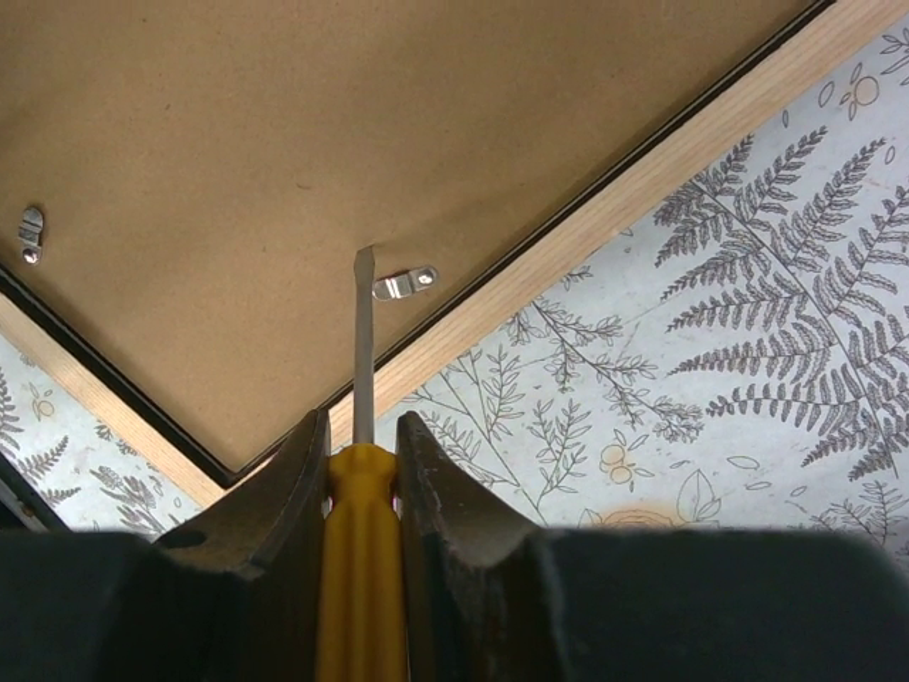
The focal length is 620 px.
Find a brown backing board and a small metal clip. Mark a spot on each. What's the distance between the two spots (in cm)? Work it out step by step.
Brown backing board: pixel (233, 138), depth: about 20.2 cm
Small metal clip: pixel (31, 216), depth: about 22.2 cm
Offset in the image plane: about 8.1 cm
Depth offset = 22.2 - 20.2 = 2.0 cm
Straight-line distance = sqrt(offset in the image plane^2 + depth offset^2) = sqrt(8.1^2 + 2.0^2) = 8.3 cm
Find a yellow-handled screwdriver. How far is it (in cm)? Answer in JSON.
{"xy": [362, 617], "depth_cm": 9.6}
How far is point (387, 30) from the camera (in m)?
0.184
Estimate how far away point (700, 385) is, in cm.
22.8
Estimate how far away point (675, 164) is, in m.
0.186
